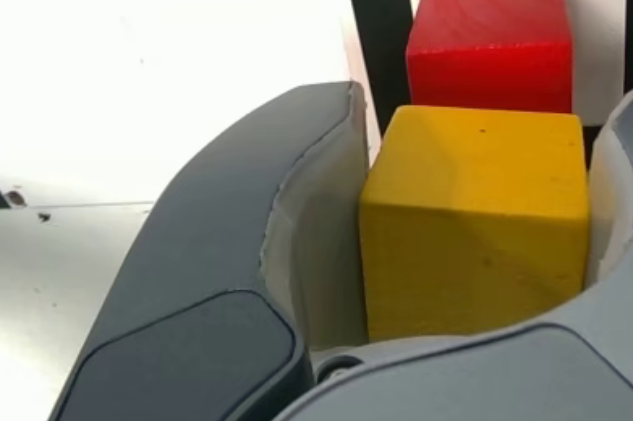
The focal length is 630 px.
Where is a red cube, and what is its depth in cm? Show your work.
Pixel: (489, 47)
Endpoints: (407, 47), (570, 47)
Size in the image = 570 − 407 = 163 px
Actual size ≈ 3.9 cm
Depth = focal length × actual size ÷ size in the image = 630 × 3.9 ÷ 163 = 15.1 cm
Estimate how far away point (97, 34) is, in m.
0.215
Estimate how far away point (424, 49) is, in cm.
15.5
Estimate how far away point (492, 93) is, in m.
0.156
